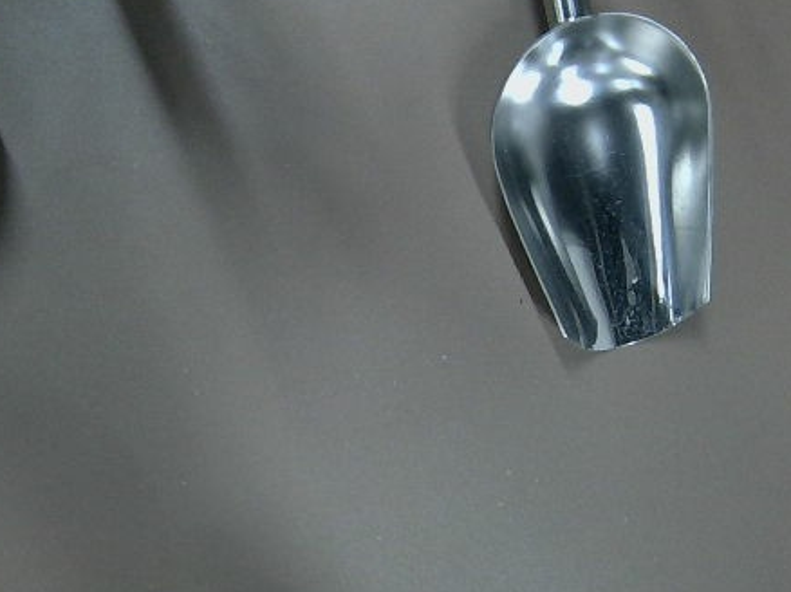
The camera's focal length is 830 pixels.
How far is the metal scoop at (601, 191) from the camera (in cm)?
36.1
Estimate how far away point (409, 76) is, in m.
0.398
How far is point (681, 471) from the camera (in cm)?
40.3
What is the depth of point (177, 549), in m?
0.405
